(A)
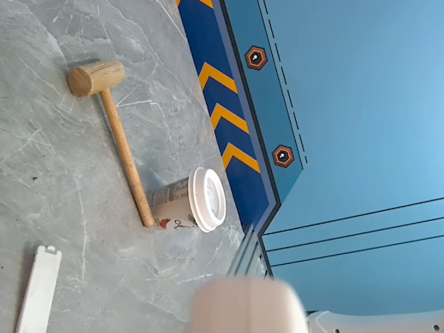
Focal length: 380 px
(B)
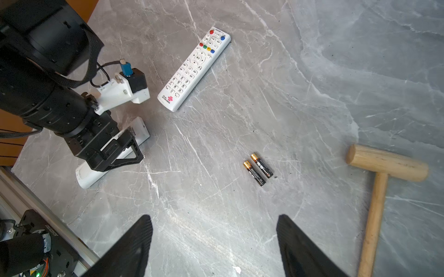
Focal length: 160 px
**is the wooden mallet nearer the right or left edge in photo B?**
right

